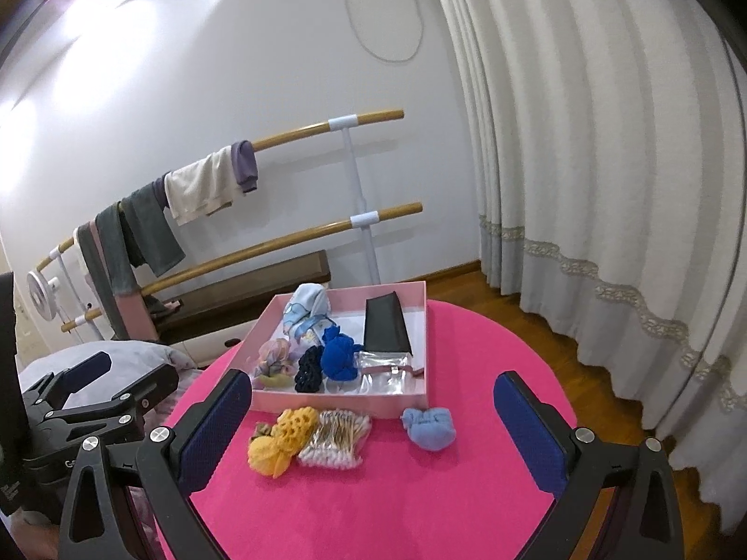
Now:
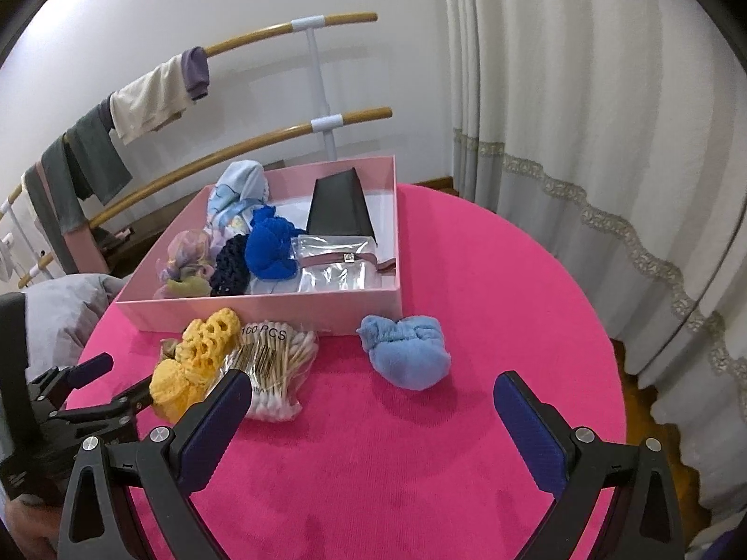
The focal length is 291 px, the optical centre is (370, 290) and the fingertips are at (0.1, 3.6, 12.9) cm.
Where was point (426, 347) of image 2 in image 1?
[440, 426]
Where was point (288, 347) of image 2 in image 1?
[352, 426]
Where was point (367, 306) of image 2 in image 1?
[406, 403]
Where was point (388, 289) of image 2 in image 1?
[420, 392]
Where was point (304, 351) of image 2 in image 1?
[363, 428]
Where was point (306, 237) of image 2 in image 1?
[364, 353]
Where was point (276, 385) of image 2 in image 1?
[347, 448]
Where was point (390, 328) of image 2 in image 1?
[419, 415]
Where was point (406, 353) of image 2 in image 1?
[428, 430]
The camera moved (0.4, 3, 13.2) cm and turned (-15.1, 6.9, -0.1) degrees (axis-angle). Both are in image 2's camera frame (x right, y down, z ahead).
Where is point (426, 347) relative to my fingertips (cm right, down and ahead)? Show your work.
Match in image 1: (440, 426)
Lens distortion: too large to triangulate
Estimated depth ≈ 16.0 cm
Right of the camera ≈ 3.2 cm
Down from the camera ≈ 3.3 cm
Offset = (right, down, depth) − fingertips = (3.2, 3.3, 16.0) − (0.1, 3.6, 12.9) = (3.1, -0.3, 3.1) cm
Between the fingers? no
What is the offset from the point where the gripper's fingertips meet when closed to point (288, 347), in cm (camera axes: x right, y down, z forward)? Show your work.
Match in image 1: (352, 426)
Lens distortion: too large to triangulate
Estimated depth ≈ 19.4 cm
Right of the camera ≈ -5.7 cm
Down from the camera ≈ 4.0 cm
Offset = (right, down, depth) − fingertips = (-5.7, 4.0, 19.4) − (0.1, 3.6, 12.9) = (-5.8, 0.4, 6.5) cm
Between the fingers? no
